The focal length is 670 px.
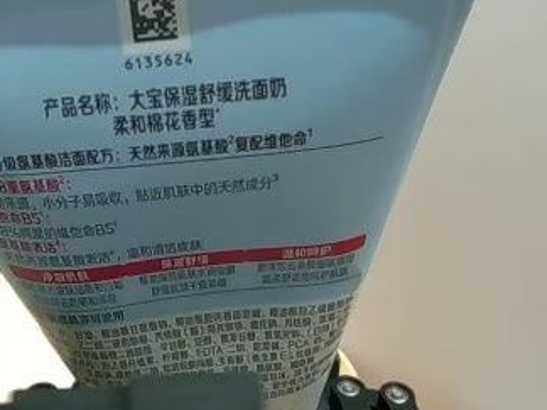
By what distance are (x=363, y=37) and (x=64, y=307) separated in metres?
0.06

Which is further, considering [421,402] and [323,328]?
[421,402]

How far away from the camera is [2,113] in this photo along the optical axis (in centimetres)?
7.9

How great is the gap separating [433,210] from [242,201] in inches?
11.05

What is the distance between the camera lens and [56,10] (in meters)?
0.07

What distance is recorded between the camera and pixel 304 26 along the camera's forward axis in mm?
77

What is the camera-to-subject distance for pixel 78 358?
0.372 ft

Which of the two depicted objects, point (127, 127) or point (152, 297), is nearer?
point (127, 127)

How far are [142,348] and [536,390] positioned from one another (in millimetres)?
292

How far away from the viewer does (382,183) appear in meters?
0.09

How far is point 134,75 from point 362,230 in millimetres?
41

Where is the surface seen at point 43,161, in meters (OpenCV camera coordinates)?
(-0.030, -0.006, 0.083)

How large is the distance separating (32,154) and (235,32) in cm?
3.0

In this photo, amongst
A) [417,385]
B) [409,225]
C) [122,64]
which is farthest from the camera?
[417,385]

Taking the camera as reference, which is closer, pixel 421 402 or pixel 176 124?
pixel 176 124

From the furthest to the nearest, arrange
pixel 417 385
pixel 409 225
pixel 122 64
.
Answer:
pixel 417 385 > pixel 409 225 > pixel 122 64

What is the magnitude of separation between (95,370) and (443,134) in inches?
10.36

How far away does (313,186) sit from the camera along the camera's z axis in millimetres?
92

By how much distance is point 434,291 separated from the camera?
37.2cm

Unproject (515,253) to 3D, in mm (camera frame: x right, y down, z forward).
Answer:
(115, 24, 339)

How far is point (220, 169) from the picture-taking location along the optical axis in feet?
0.29

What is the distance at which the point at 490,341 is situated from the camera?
36.0 cm

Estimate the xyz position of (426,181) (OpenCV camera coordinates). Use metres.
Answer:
(0.077, -0.012, 0.356)
